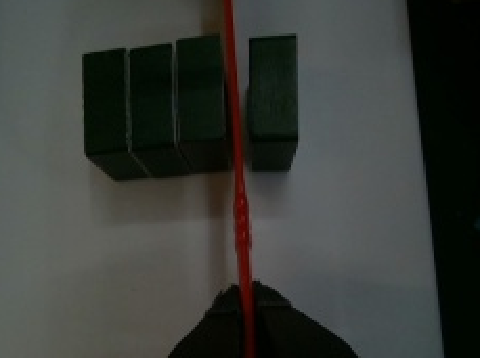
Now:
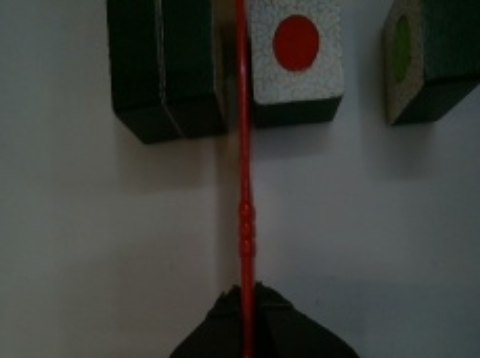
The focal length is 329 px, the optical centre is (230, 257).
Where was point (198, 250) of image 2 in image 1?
[161, 275]
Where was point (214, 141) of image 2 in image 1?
[178, 180]
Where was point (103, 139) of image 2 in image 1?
[78, 174]
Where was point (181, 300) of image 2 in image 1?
[145, 320]
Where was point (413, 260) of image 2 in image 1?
[349, 286]
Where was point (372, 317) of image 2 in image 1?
hidden
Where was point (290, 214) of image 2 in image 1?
hidden
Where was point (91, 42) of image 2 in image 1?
[69, 89]
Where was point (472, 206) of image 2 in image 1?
[398, 240]
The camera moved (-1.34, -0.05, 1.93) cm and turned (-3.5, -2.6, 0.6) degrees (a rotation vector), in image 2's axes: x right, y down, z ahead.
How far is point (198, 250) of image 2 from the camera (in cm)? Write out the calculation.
Match in image 1: (161, 275)
Lens distortion: small
Corrected for the turn = (161, 275) rotated by (3.5, 2.6, -0.6) degrees = (177, 255)
Shift in x = 177 - 198 = -21 px
Pixels from centre = 177 - 230 = -53 px
Depth = (focal length * move right - pixels from centre * move ahead) / shift = (329 * (-1.34) - (-53) * 1.93) / (-21) = (-440.86 - (-102.29)) / (-21) = -338.57 / (-21) = 16.1 cm
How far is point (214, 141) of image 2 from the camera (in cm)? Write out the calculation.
Match in image 1: (178, 180)
Lens distortion: small, but non-square pixels can throw off triangulation
Estimated depth ~ 15.6 cm
